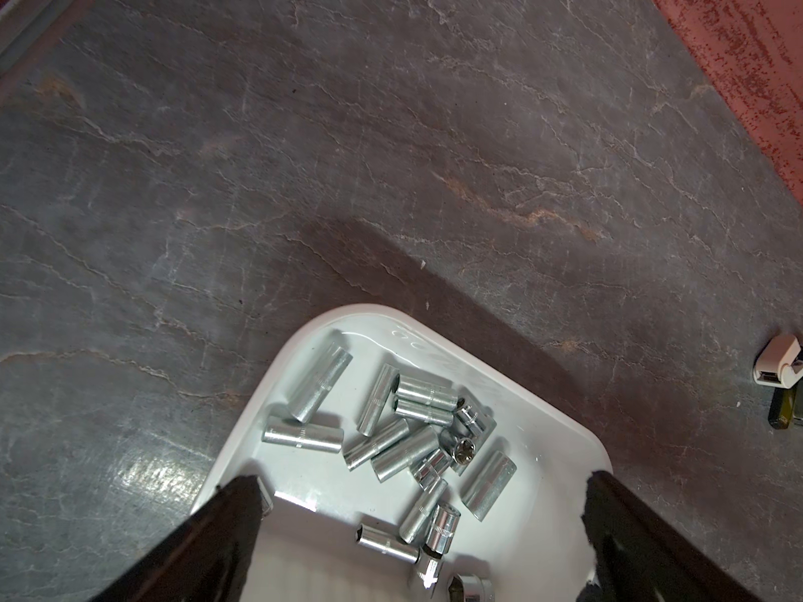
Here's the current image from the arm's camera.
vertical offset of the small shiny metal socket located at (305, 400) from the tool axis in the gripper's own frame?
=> Down by 6.9 centimetres
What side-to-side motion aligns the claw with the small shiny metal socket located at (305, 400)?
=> Left by 7.6 centimetres
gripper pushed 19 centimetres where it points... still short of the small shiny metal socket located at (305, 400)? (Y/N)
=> N
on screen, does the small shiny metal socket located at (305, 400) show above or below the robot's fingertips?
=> Above
